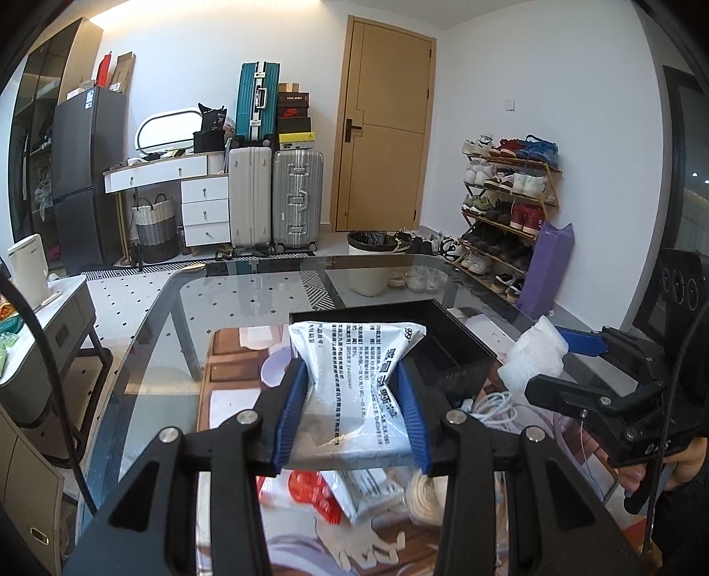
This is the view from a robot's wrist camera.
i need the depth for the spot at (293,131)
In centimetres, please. About 163.4 centimetres
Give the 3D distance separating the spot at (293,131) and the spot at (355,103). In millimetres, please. About 746 millimetres
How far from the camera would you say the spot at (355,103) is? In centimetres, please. About 194.7 centimetres
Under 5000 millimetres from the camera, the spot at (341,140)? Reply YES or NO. YES
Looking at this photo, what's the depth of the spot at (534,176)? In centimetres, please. About 119.7 centimetres
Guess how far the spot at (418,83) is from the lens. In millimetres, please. About 1968 millimetres
